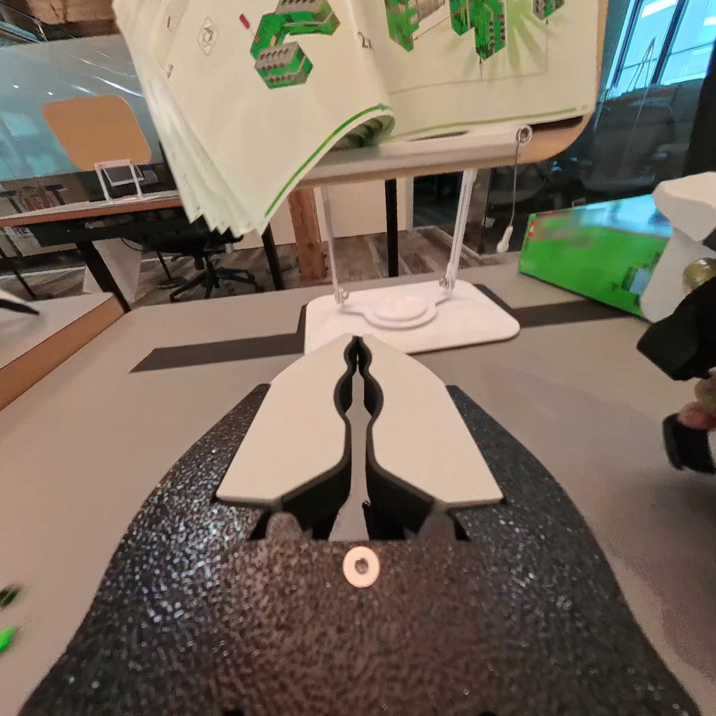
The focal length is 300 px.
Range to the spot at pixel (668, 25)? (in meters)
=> The depth is 3.611 m.
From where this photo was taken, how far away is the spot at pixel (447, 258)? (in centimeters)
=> 260.6 cm from the camera.
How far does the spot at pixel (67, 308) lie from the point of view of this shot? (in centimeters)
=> That's 40.9 cm.
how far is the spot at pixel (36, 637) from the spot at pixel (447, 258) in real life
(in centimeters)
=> I'd say 281.6 cm.
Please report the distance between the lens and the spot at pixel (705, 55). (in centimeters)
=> Estimated at 337.2 cm.
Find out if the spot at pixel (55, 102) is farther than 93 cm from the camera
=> Yes
